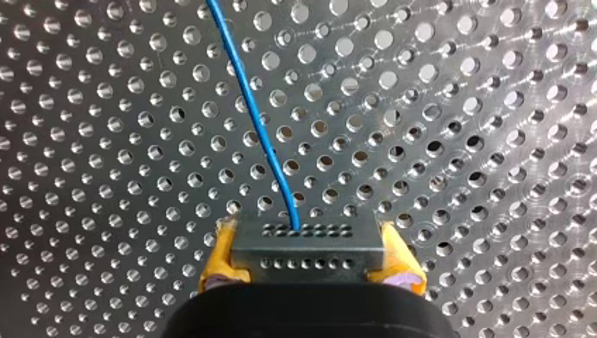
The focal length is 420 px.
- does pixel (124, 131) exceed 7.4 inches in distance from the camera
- Yes
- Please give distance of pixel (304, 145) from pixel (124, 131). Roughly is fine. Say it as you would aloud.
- Four inches
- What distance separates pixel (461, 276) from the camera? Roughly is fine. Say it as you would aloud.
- Ten inches
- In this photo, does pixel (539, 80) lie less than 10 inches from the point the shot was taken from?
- Yes
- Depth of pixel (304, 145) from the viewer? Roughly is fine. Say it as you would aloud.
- Ten inches
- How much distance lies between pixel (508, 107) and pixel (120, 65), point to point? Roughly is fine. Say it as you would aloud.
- Eight inches
